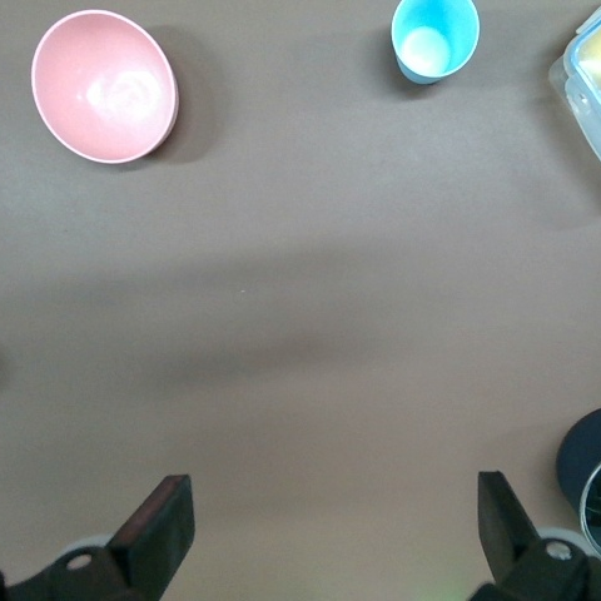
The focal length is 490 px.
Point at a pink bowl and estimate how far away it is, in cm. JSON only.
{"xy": [104, 80], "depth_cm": 49.2}
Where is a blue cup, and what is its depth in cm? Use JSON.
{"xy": [435, 31], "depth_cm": 49.0}
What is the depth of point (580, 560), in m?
0.10
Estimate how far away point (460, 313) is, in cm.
56.2
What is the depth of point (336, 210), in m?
0.54
